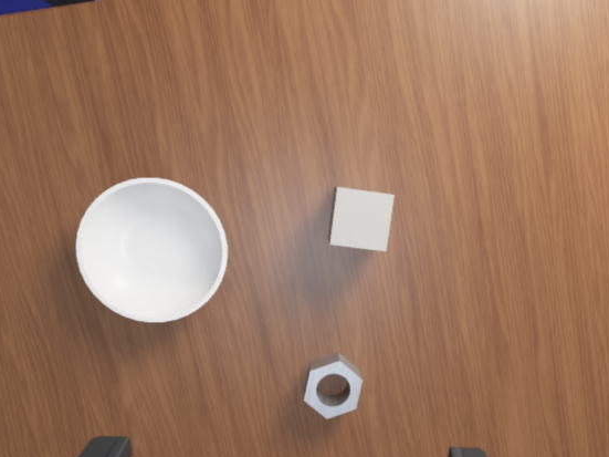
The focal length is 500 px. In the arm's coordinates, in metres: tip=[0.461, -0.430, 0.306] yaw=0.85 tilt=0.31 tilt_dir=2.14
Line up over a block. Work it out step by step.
Block: at (359, 219)
Going straight down, the gripper lands at: (300, 261)
Offset right in the picture ≈ 0.038 m
Offset up in the picture ≈ 0.034 m
Picture right, in the arm's axes = (cos(yaw), sin(yaw)) = (cos(0.85), sin(0.85)) = (0.660, 0.751)
Picture up, in the arm's axes = (-sin(yaw), cos(yaw)) = (-0.751, 0.660)
Move = offset right · picture right + offset up · picture up = 0.038 · (0.660, 0.751) + 0.034 · (-0.751, 0.660) = (0.000, 0.051) m
Target = tip + move = (0.461, -0.430) + (0.000, 0.051) = (0.461, -0.379) m
Distance to move = √(0.000² + 0.051²) = 0.051 m
Lined up already (within 0.02 m)? 0.051 ≥ 0.02, so no
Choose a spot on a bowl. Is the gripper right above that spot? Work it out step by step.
Bowl: at (151, 249)
Going straight down, the gripper lands at: (300, 261)
Offset right in the picture ≈ -0.102 m
Offset up in the picture ≈ 0.006 m
Picture right, in the arm's axes = (cos(yaw), sin(yaw)) = (cos(0.85), sin(0.85)) = (0.660, 0.751)
Picture up, in the arm's axes = (-sin(yaw), cos(yaw)) = (-0.751, 0.660)
Move = offset right · picture right + offset up · picture up = -0.102 · (0.660, 0.751) + 0.006 · (-0.751, 0.660) = (-0.072, -0.073) m
Target = tip + move = (0.461, -0.430) + (-0.072, -0.073) = (0.389, -0.503) m
Distance to move = √((-0.072)² + (-0.073)²) = 0.103 m
Lined up (within 0.02 m)? 0.103 ≥ 0.02, so no
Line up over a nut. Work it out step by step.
Nut: at (338, 400)
Going straight down, the gripper lands at: (300, 261)
Offset right in the picture ≈ 0.031 m
Offset up in the picture ≈ -0.102 m
Picture right, in the arm's axes = (cos(yaw), sin(yaw)) = (cos(0.85), sin(0.85)) = (0.660, 0.751)
Picture up, in the arm's axes = (-sin(yaw), cos(yaw)) = (-0.751, 0.660)
Move = offset right · picture right + offset up · picture up = 0.031 · (0.660, 0.751) + (-0.102) · (-0.751, 0.660) = (0.097, -0.044) m
Target = tip + move = (0.461, -0.430) + (0.097, -0.044) = (0.558, -0.474) m
Distance to move = √(0.097² + (-0.044)²) = 0.107 m
Lined up already (within 0.02 m)? 0.107 ≥ 0.02, so no
